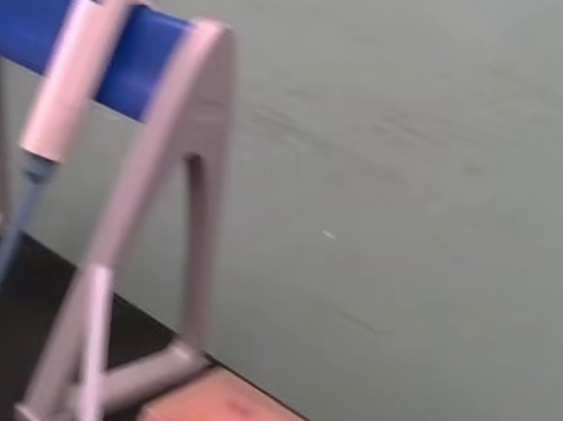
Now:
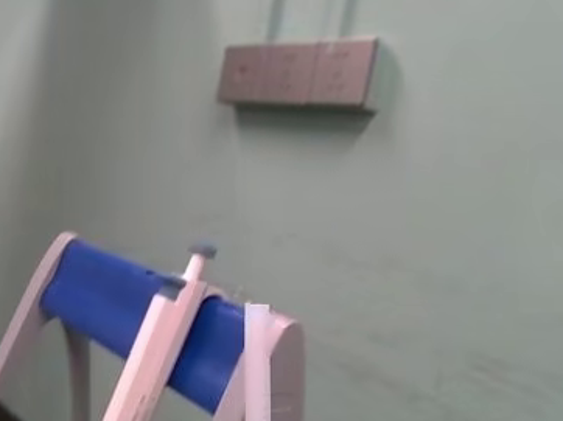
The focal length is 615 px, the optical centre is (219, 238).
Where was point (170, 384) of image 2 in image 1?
[97, 98]
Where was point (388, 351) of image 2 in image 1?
[305, 106]
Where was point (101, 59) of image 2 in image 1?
out of view
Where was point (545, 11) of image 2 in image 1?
out of view
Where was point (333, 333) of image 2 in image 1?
[253, 88]
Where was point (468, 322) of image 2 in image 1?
[386, 76]
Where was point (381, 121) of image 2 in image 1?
out of view
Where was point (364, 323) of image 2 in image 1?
[284, 78]
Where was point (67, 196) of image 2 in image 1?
out of view
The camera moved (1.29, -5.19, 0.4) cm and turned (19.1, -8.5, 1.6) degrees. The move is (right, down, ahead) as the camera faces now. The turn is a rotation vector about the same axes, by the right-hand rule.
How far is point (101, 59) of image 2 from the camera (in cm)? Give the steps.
Same point in image 1: out of view, so can't triangulate
Depth by eye ≈ 123.2 cm
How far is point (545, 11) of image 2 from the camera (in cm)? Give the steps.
Same point in image 1: out of view, so can't triangulate
Depth by eye ≈ 64.9 cm
